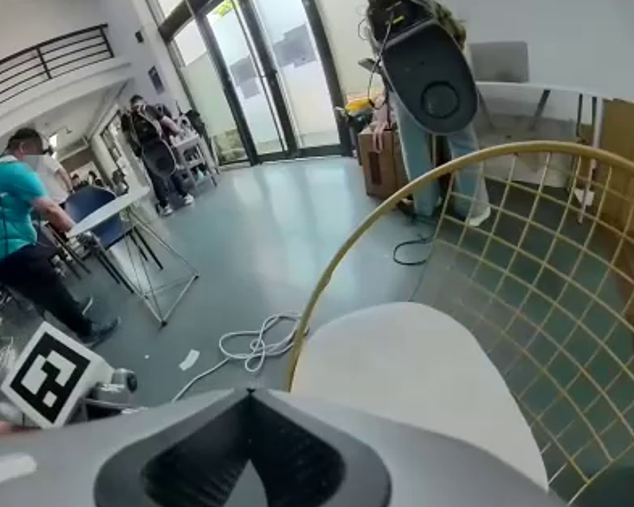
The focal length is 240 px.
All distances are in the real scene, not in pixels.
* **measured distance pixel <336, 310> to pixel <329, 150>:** 241 centimetres
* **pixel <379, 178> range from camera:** 177 centimetres
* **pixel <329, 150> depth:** 294 centimetres
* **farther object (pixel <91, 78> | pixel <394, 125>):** pixel <91, 78>
